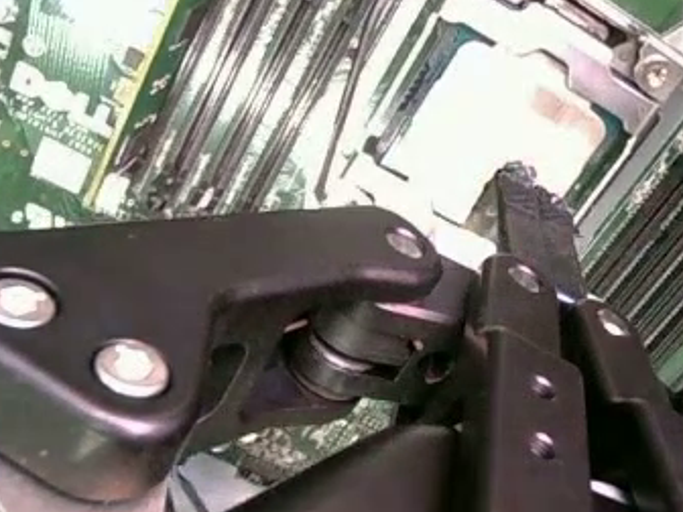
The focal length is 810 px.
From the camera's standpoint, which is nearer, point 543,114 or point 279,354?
point 279,354

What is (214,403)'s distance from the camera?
9.8cm

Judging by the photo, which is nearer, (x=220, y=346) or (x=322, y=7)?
(x=220, y=346)

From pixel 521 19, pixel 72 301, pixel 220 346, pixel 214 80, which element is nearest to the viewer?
pixel 72 301

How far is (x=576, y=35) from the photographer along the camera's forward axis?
0.187 metres

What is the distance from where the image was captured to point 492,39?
0.191m

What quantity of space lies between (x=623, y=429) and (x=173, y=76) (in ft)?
0.478

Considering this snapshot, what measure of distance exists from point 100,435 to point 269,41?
149 mm

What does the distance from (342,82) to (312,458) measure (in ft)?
0.418

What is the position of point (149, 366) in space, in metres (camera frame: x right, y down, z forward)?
(-0.017, 0.010, 0.073)

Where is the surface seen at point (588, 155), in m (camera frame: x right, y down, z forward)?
(0.062, -0.026, 0.198)

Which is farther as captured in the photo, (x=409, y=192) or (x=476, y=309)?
(x=409, y=192)

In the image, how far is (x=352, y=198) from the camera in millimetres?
215

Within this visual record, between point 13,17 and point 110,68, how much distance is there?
25 mm

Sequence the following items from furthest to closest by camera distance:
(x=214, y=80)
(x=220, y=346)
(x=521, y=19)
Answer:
(x=214, y=80)
(x=521, y=19)
(x=220, y=346)

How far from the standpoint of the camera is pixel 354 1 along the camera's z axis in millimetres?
194

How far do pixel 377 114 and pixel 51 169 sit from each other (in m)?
0.089

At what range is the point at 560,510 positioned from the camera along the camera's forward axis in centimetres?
7.1

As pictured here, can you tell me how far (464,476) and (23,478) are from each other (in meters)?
0.039

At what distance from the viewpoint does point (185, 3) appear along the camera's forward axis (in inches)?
6.99

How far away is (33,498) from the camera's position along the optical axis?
0.229 feet

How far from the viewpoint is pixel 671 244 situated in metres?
0.213

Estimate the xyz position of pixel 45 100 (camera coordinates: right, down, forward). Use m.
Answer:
(-0.075, -0.040, 0.219)
